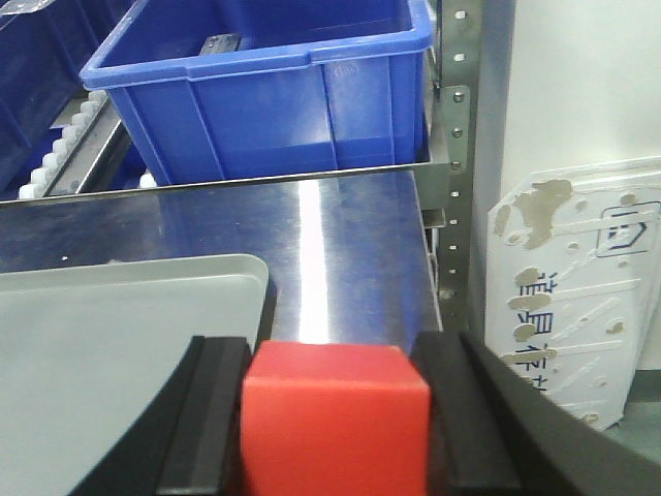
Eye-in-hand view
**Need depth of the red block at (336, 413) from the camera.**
around 8.3 centimeters

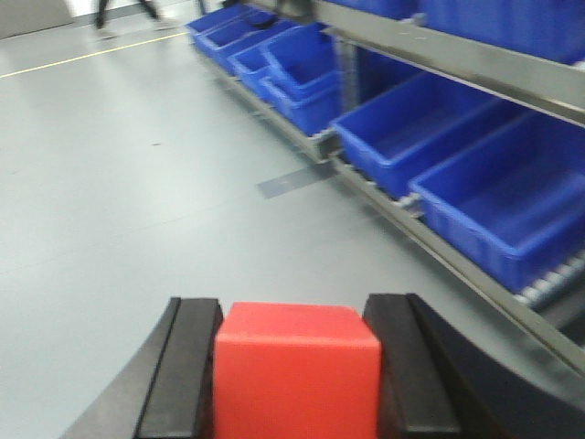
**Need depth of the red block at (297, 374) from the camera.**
around 8.9 centimeters

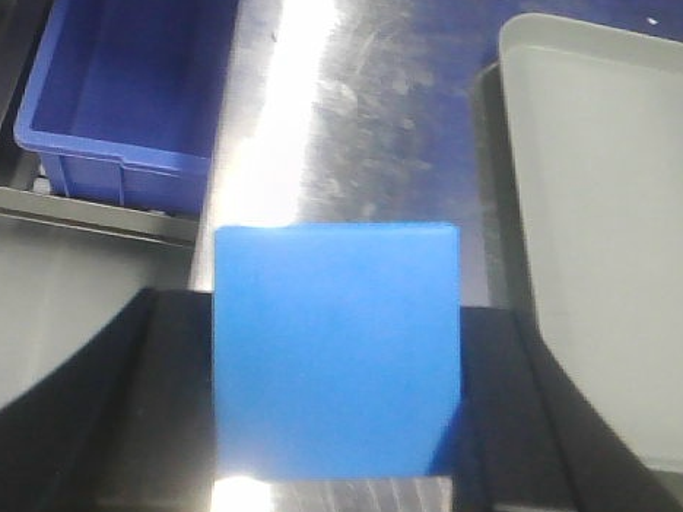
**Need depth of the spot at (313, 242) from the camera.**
around 9.7 centimeters

